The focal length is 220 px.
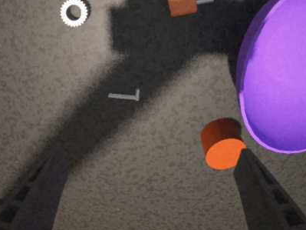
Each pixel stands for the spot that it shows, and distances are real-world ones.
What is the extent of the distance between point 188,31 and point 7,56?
20.7 centimetres

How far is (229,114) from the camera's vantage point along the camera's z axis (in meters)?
0.26

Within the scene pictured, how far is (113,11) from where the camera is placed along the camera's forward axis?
194 millimetres

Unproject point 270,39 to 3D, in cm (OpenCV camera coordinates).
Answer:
(12.5, -7.7, 20.2)

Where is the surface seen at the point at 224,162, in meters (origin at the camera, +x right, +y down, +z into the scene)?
(0.084, 0.056, 0.251)

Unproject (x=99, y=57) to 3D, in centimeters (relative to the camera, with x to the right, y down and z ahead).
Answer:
(-5.6, -5.9, 22.0)

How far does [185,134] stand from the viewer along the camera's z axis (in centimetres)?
27.6

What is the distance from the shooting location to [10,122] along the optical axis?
0.27 m

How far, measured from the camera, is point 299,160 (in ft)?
1.02

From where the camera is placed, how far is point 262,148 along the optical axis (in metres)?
0.29

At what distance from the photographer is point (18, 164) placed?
0.32m

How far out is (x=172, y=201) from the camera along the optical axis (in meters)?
0.36

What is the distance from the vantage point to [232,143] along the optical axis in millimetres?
235
